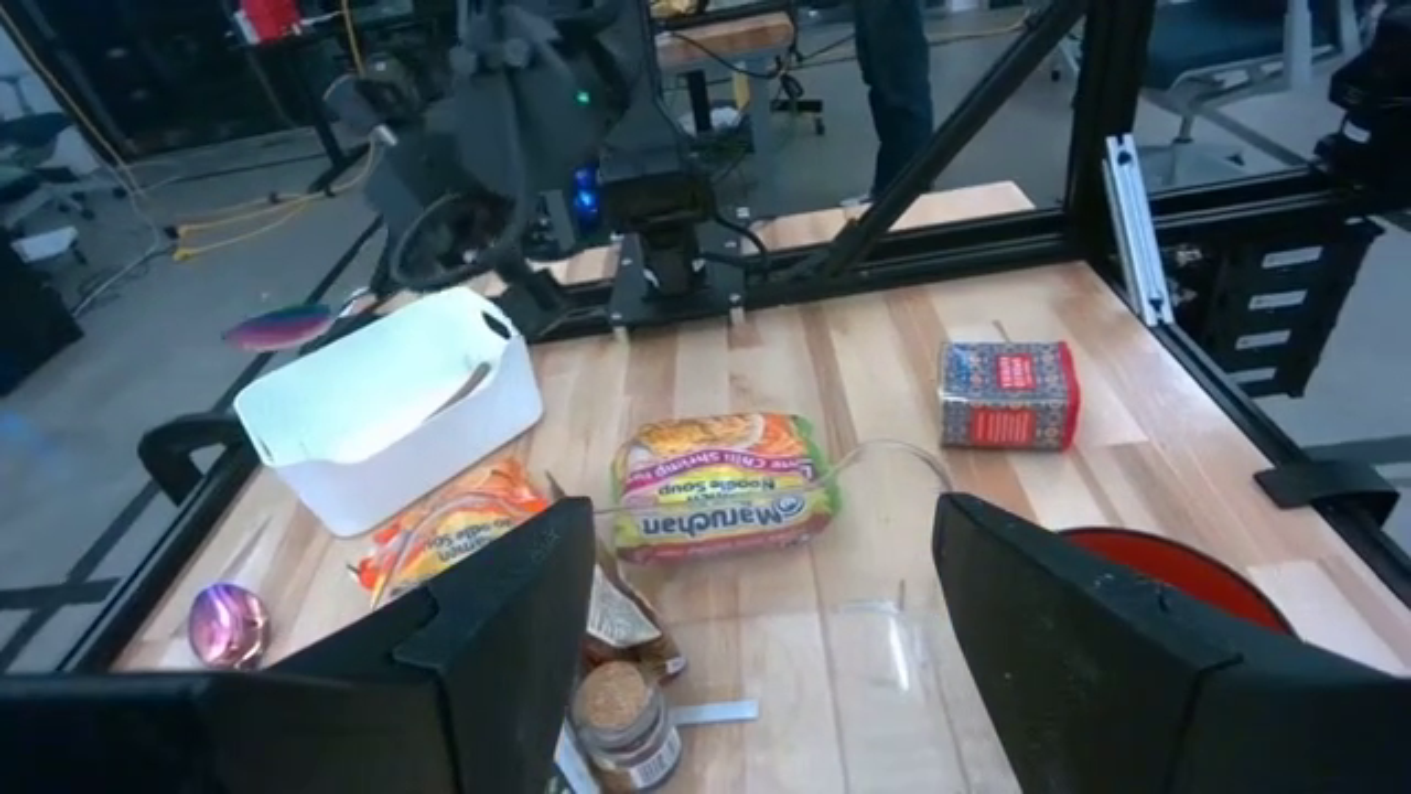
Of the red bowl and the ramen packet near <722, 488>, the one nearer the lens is the red bowl.
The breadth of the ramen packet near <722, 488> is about 0.129 meters.
